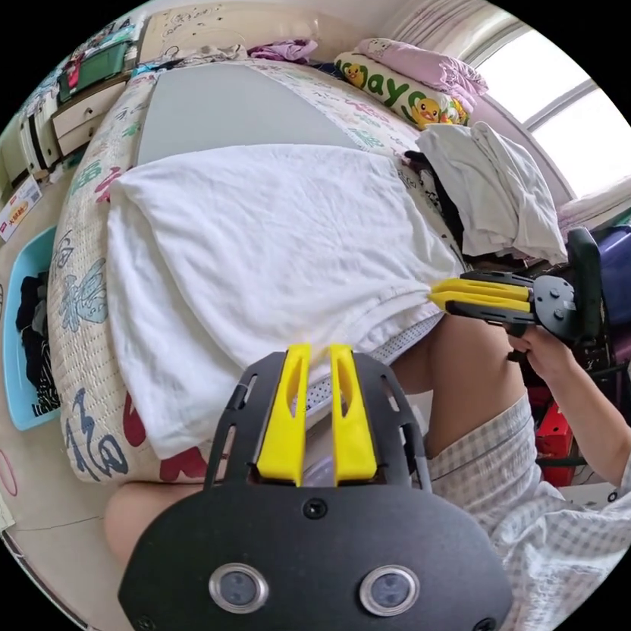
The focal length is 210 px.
Question: From where this photo was taken, how far away is the point at (159, 467)? (Unit: m) Tell me briefly.
Answer: I'd estimate 0.169 m.

Question: Between the point at (350, 294) and the point at (435, 167), which is nearer the lens? Tell me briefly.
Answer: It looks like the point at (350, 294) is nearer.

Question: How far away does the point at (222, 209) sit from the point where this was shot? (Unit: m) Tell me briefly.
Answer: About 0.274 m.

Question: How far away from the viewer does the point at (437, 168) sit? (Unit: m) Tell me briefly.
Answer: The point at (437, 168) sits about 0.541 m away.

